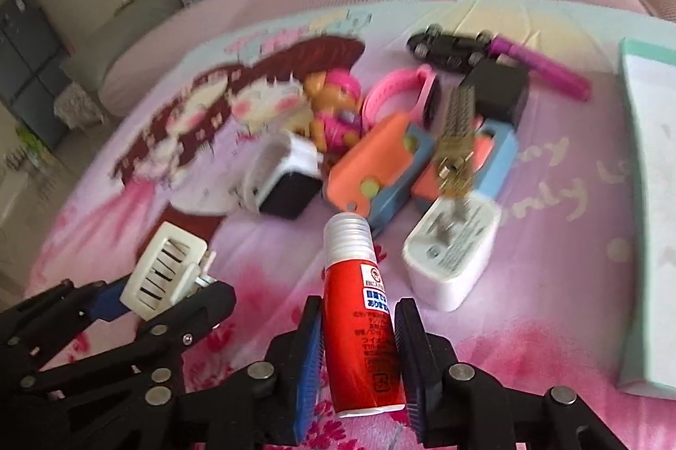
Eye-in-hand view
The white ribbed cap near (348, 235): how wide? 1.8 centimeters wide.
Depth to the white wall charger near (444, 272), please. The white wall charger near (444, 272) sits about 12.4 centimeters away.
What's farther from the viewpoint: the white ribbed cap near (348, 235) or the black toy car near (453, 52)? The black toy car is the more distant one.
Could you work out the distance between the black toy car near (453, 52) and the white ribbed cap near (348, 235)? It comes to 17.9 centimeters.
